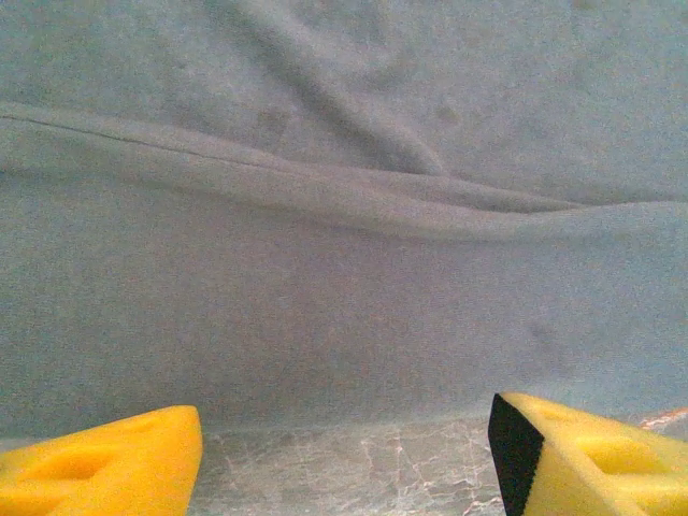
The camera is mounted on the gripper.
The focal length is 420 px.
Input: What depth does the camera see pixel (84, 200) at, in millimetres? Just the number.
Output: 126
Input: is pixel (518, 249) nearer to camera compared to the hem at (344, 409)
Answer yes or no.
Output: no
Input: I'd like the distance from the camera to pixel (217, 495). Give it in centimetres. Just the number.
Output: 13.2
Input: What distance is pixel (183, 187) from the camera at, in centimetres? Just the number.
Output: 13.5
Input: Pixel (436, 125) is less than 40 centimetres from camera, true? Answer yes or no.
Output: yes
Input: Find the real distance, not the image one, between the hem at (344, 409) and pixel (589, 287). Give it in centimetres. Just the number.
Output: 11.8
